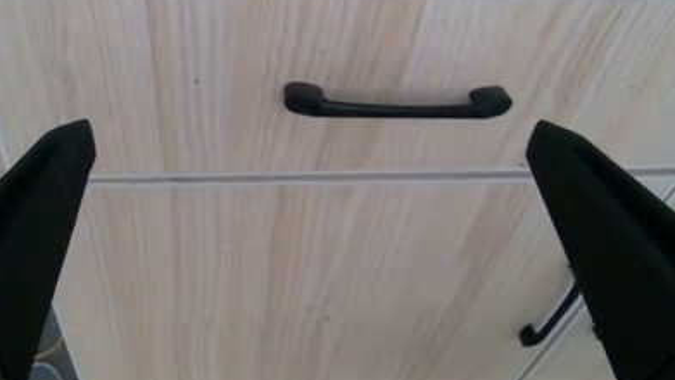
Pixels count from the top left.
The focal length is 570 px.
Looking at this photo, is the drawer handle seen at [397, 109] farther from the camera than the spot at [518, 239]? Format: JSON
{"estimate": false}

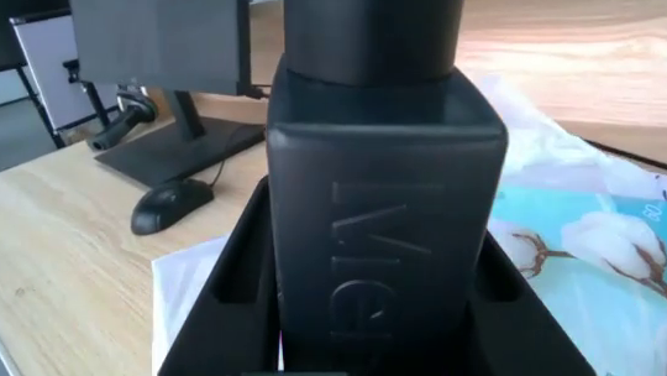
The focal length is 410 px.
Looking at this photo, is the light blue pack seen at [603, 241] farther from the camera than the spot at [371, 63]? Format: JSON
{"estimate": true}

